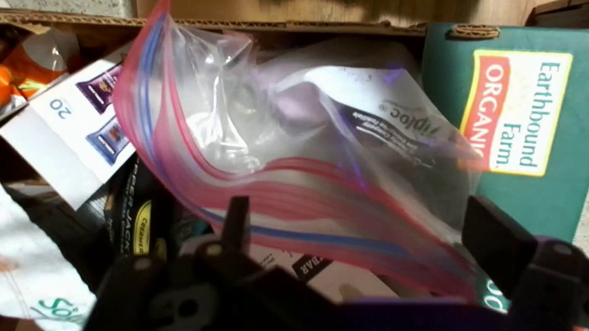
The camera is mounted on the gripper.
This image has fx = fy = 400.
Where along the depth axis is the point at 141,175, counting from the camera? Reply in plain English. In this image, the depth of the point at 141,175 is roughly 426 millimetres.
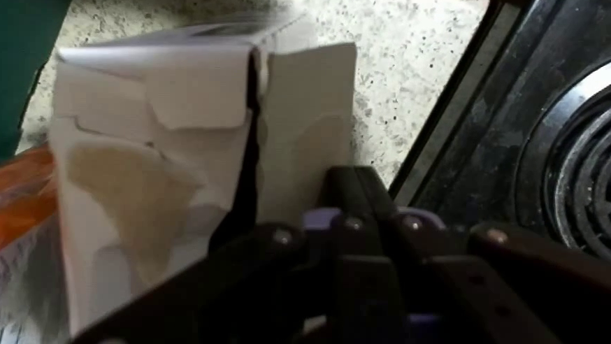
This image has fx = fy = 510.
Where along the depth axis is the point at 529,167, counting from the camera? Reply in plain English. In this image, the depth of the point at 529,167 is roughly 378 millimetres.
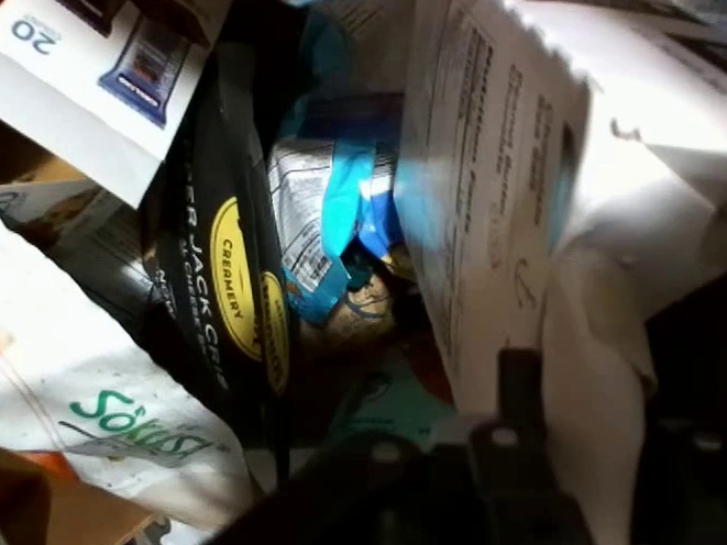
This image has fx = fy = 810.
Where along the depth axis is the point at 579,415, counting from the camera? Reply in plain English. In this image, the depth of the point at 579,415 is roughly 131 millimetres.
